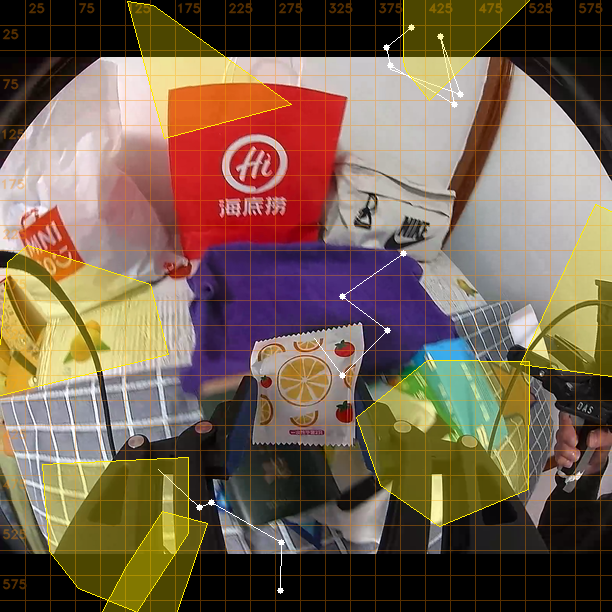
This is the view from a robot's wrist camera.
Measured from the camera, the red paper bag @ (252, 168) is two hundred fifty-seven millimetres away.
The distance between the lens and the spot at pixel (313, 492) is one hundred thirty-seven millimetres.
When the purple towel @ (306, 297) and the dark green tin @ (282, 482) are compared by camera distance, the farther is the purple towel.
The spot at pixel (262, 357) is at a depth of one hundred twenty-four millimetres.
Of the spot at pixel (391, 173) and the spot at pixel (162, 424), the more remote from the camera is the spot at pixel (391, 173).
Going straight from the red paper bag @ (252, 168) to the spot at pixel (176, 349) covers two hundred fifty millimetres.
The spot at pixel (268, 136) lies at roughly two hundred twenty-four millimetres from the camera.
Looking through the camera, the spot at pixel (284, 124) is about two hundred seventeen millimetres away.
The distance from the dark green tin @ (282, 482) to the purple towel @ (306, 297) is two hundred forty-three millimetres.
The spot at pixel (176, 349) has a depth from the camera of two hundred fifty-three millimetres.
